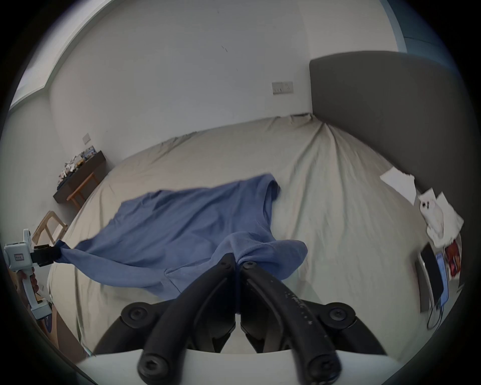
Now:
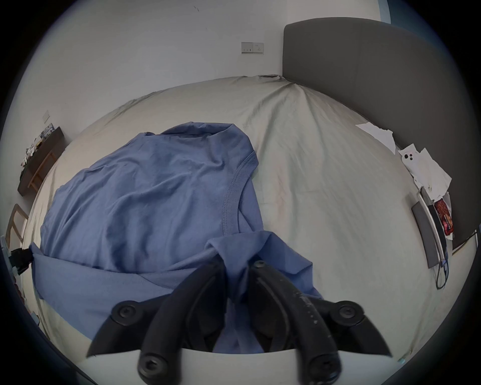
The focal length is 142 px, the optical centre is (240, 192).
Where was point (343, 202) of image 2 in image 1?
[349, 269]
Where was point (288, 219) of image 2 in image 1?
[307, 283]
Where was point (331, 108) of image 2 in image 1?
[358, 159]
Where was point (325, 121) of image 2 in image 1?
[351, 181]
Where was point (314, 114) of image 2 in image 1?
[342, 173]
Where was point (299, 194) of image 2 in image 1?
[318, 265]
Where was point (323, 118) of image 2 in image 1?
[350, 177]
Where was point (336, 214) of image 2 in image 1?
[341, 279]
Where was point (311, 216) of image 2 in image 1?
[323, 281]
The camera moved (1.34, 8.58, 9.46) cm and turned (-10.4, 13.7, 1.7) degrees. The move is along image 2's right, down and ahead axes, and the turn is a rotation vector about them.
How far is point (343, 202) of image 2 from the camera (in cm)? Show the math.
Match in image 1: (349, 269)
Lens distortion: too large to triangulate
Estimated depth ≈ 16.6 cm
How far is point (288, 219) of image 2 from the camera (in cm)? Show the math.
Match in image 1: (307, 283)
Lens distortion: too large to triangulate
Estimated depth ≈ 15.6 cm
